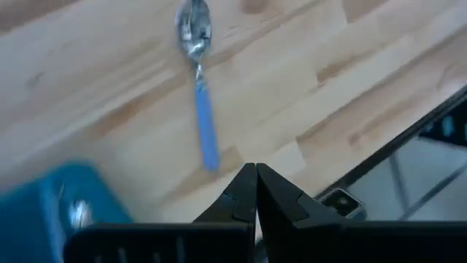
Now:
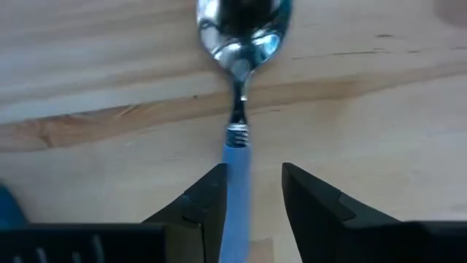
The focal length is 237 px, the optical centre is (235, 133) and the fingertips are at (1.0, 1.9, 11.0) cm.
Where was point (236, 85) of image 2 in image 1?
[195, 63]
